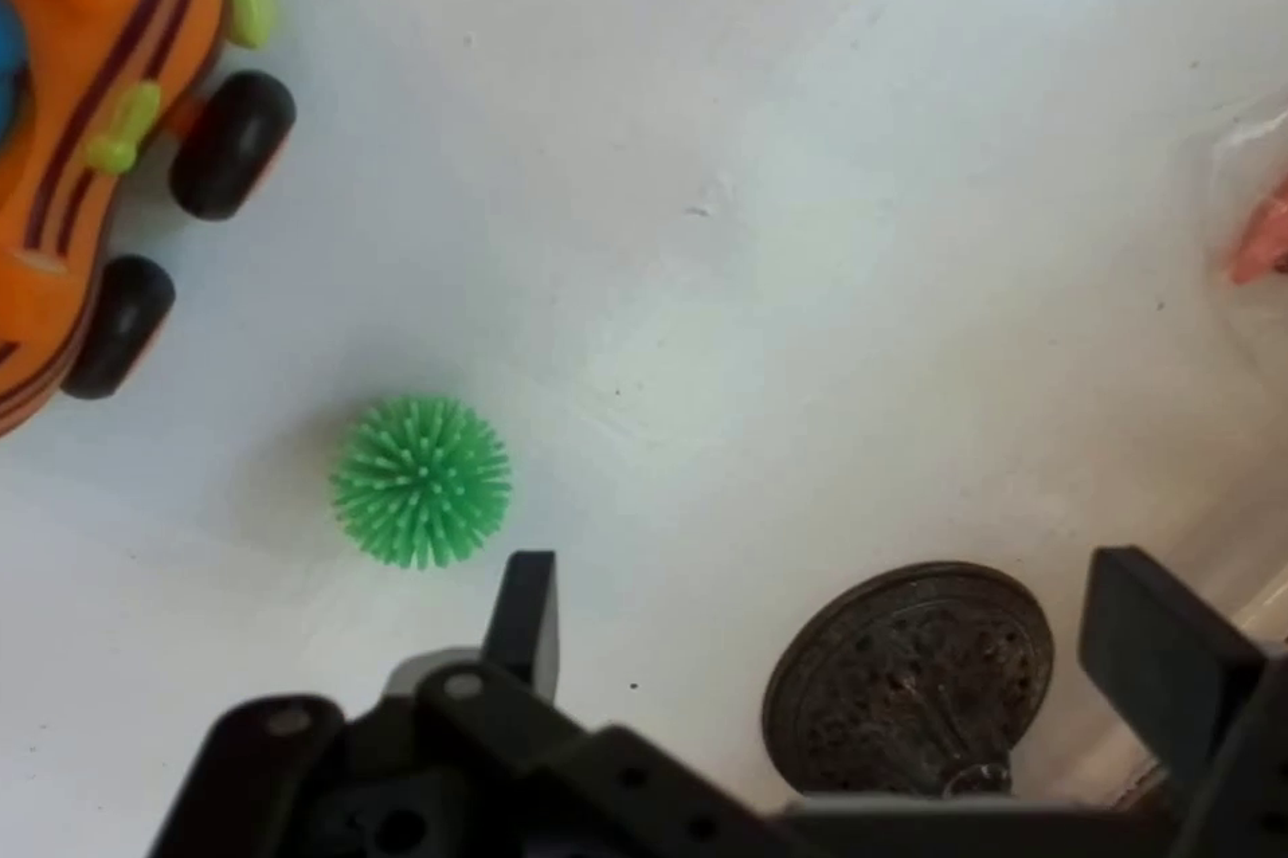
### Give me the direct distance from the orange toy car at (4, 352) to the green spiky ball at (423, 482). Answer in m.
Best guess: 0.076 meters.

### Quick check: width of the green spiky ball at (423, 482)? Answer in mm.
I'd say 37 millimeters.

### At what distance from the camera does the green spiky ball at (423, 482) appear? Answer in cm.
About 19.8 centimeters from the camera.

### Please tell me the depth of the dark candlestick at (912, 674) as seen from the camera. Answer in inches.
Looks like 11.2 inches.

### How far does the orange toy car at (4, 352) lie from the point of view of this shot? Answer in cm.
Estimated at 14.5 centimeters.

